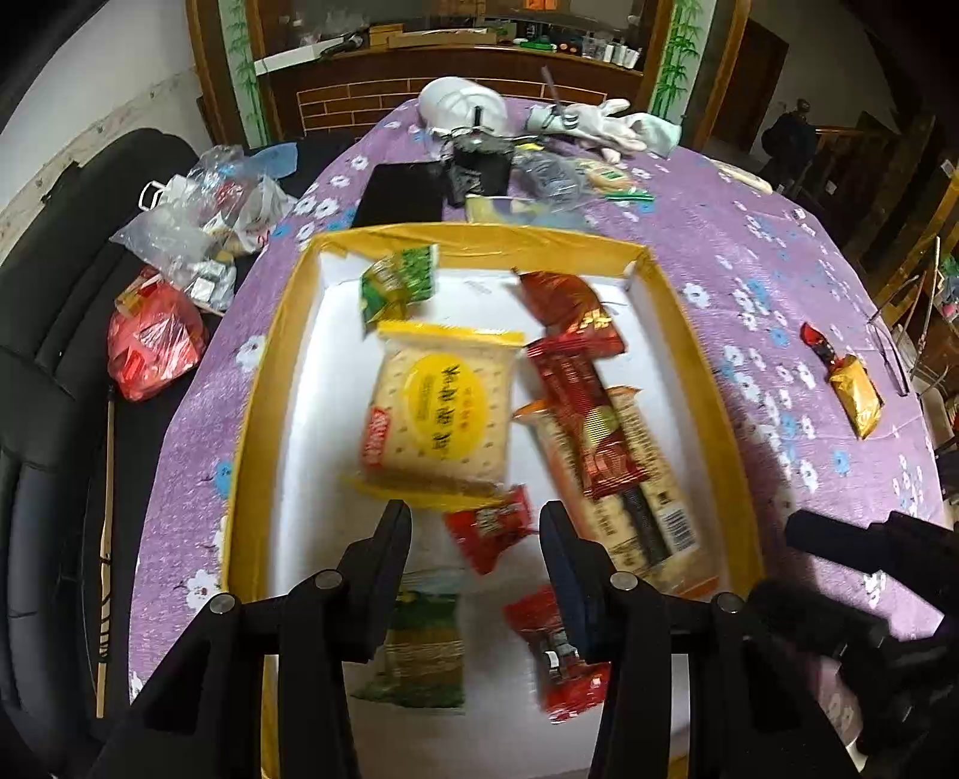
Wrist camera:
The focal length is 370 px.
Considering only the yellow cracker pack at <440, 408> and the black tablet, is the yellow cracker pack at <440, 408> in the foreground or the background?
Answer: The foreground.
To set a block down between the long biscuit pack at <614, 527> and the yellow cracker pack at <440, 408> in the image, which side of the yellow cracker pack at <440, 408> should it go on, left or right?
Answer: Right.
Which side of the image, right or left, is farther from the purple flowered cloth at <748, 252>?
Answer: Left.
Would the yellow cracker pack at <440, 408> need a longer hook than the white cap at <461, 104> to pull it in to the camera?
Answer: No.
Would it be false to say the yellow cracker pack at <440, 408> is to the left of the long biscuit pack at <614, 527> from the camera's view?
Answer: No.
